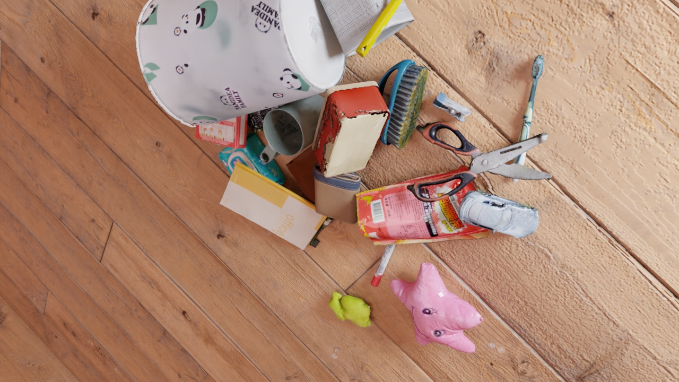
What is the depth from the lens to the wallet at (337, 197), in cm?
89.2
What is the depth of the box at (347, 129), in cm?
77.2
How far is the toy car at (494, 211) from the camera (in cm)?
75.0
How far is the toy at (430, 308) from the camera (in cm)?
88.4
